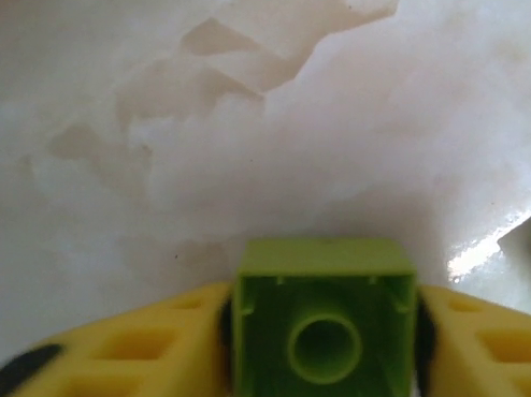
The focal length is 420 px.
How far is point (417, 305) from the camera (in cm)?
8.3
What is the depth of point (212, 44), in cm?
9.1
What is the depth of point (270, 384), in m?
0.080
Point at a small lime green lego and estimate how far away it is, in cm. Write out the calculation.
Location: (321, 313)
Opposite edges: (231, 321), (415, 321)
Span in pixels = 415 - 231 = 184 px
Real span: about 3.4 cm
Depth = focal length * real span / span in pixels = 420 * 3.4 / 184 = 7.8 cm
